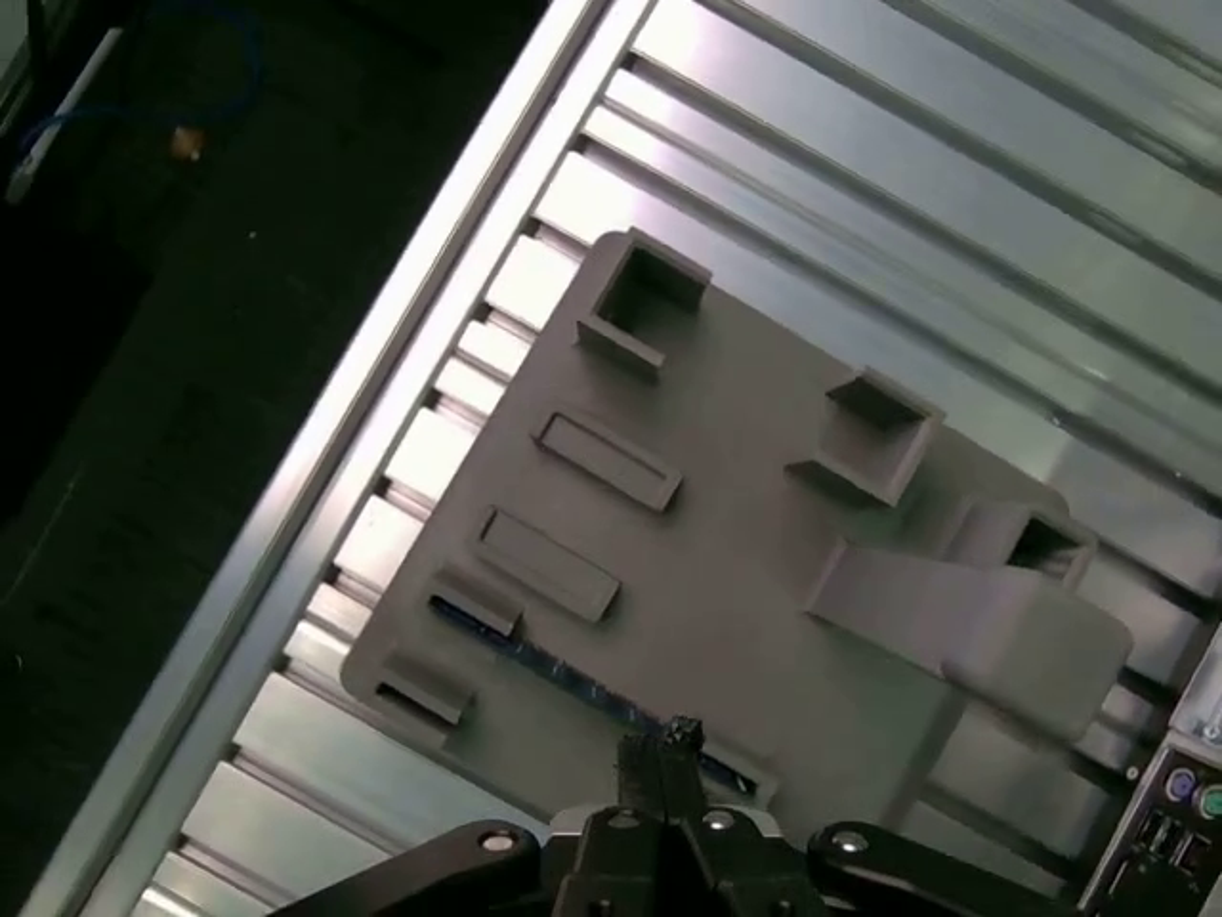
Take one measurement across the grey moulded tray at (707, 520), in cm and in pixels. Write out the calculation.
True span: about 20.8 cm
Edges: (471, 453), (929, 728)
Apparent span = sqrt((929 - 471)^2 + (728 - 453)^2) = 534 px
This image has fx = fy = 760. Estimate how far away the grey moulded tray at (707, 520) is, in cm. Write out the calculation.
Distance = focal length * true span / apparent span = 760 * 20.8 / 534 = 29.6 cm
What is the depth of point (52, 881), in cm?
28.6
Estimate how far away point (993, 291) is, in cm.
30.6
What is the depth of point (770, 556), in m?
0.293
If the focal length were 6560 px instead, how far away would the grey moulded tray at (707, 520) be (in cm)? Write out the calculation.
Distance = focal length * true span / apparent span = 6560 * 20.8 / 534 = 255.5 cm
